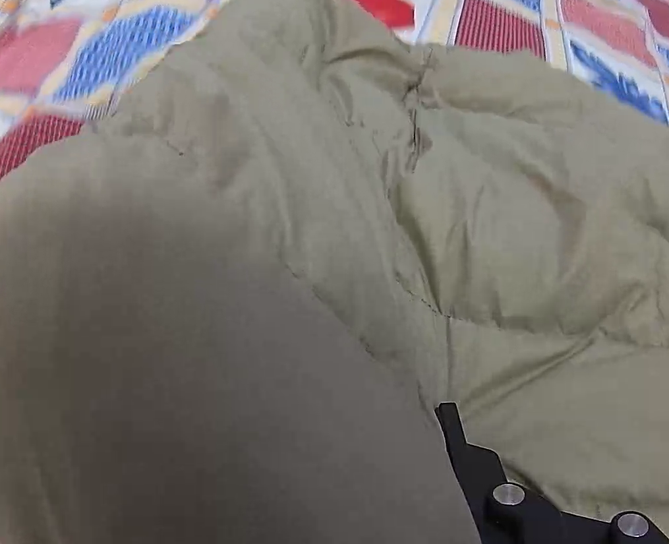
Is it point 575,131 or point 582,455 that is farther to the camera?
point 575,131

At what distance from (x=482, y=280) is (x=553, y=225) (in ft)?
0.188

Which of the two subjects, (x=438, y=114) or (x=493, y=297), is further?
(x=438, y=114)

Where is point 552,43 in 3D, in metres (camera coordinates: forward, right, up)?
(0.332, 0.213, 0.247)

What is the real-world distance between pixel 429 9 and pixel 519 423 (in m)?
0.363

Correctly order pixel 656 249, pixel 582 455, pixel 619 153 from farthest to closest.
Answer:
pixel 619 153 → pixel 656 249 → pixel 582 455

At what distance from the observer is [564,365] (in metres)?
0.143

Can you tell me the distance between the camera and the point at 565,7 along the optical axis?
14.31 inches

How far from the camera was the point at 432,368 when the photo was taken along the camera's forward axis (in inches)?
5.44

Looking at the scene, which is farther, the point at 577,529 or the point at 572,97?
the point at 572,97

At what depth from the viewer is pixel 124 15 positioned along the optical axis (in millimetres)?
263

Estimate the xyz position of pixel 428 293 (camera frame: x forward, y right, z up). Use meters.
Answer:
(0.153, 0.036, -0.008)

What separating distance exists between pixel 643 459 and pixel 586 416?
0.116 ft

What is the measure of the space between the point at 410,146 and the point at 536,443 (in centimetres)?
14.9

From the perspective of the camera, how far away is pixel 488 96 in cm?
21.3

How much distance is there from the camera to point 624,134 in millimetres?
207

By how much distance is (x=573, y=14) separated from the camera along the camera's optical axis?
361 millimetres

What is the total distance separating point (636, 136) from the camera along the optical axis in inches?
8.21

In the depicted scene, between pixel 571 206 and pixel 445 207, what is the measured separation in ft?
0.240

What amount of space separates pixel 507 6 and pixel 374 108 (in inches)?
11.82

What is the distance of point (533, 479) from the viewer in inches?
4.74

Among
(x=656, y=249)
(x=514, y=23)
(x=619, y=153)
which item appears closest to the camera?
(x=656, y=249)

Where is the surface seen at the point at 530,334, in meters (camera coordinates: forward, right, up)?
(0.149, 0.078, -0.025)
